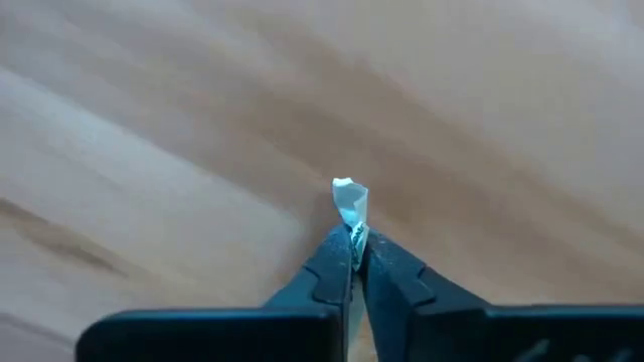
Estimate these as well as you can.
Estimate how far from the lens the surface at [379, 213] is. [cm]
=> Approximately 11.2 cm.
Straight-line distance, the surface at [379, 213] to the surface at [218, 203] in cm?
=> Approximately 5.6 cm.
Which is farther away in this picture, the surface at [387, 302] or the surface at [115, 148]?
=> The surface at [115, 148].
